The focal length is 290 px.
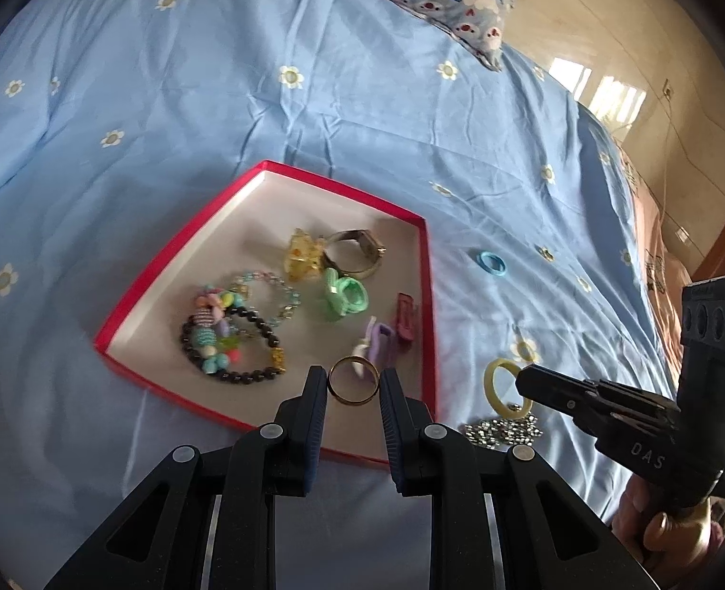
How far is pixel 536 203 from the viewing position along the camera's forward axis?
0.551 metres

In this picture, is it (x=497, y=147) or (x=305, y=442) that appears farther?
(x=497, y=147)

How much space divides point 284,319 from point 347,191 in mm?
193

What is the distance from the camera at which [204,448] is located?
0.132m

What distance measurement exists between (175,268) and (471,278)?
30.6cm

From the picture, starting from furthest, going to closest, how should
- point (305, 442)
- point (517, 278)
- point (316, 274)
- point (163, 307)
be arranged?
point (517, 278), point (316, 274), point (163, 307), point (305, 442)

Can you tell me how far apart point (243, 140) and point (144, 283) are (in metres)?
0.330

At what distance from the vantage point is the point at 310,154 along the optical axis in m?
0.414

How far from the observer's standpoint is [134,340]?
0.150m

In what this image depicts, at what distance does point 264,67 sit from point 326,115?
14.0cm

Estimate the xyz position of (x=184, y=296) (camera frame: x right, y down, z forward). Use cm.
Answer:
(-13.1, 0.1, 18.9)

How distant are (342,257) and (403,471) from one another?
9.08 inches

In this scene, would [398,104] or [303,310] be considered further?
[398,104]

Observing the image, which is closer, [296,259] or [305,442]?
[305,442]

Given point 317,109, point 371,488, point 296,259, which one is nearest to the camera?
point 371,488

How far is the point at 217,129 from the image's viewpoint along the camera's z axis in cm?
37.4

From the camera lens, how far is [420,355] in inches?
8.65

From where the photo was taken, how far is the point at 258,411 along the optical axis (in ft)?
0.516

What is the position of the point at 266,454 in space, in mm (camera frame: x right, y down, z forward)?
(-25, 42, 66)

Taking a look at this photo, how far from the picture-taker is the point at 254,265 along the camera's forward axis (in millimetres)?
235

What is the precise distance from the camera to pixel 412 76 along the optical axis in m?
0.450

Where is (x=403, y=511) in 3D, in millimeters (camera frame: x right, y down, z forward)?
(26, 128, 139)

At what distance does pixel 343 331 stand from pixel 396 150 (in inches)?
15.44
